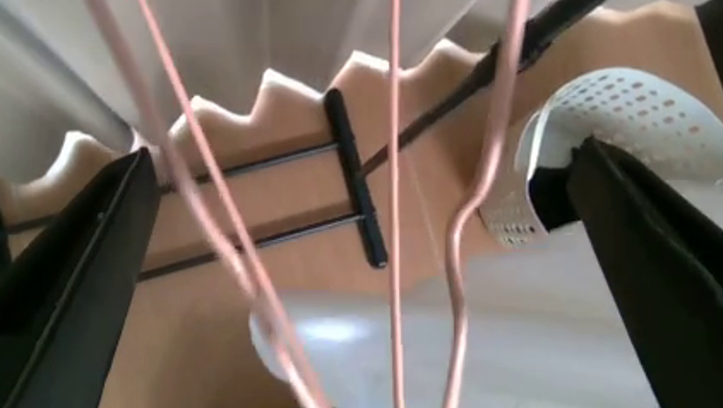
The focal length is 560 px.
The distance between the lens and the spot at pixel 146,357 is 1138 millimeters.
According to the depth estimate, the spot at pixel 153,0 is 679 millimeters from the camera.
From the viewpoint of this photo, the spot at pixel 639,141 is 1221 millimeters away.
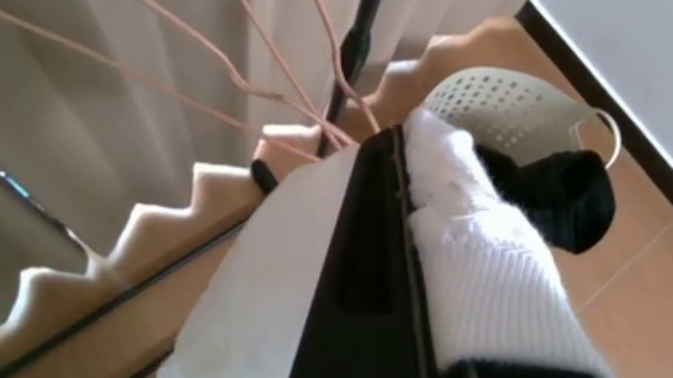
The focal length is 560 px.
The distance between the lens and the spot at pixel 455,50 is 1680 millimeters.
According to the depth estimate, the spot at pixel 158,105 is 954 millimeters from the camera.
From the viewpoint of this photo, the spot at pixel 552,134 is 1346 millimeters away.
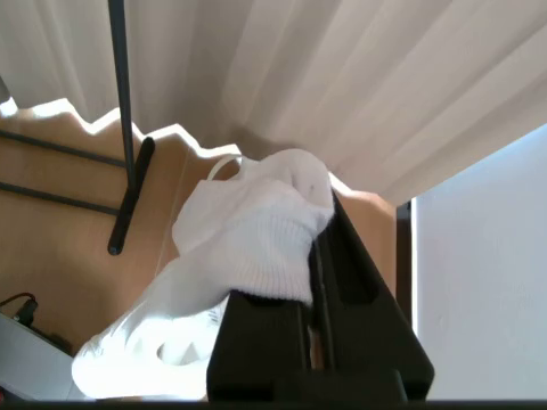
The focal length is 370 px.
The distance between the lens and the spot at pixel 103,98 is 1142 millimeters.
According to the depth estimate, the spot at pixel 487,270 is 1009 millimeters from the camera.
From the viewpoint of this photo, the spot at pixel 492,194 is 1049 millimeters away.
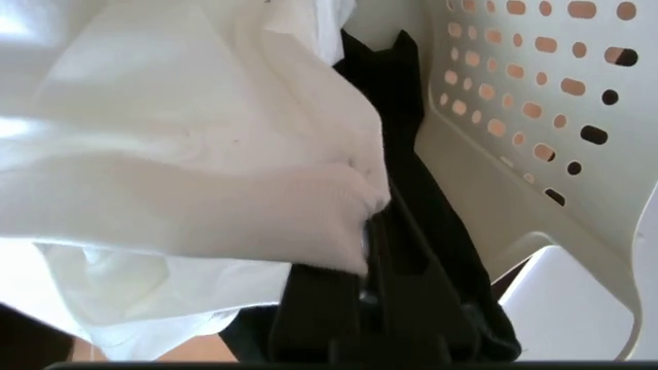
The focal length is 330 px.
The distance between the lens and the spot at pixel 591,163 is 303 millimeters.
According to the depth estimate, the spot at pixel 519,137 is 370 millimeters from the camera.
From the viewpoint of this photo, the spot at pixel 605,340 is 603 millimeters away.
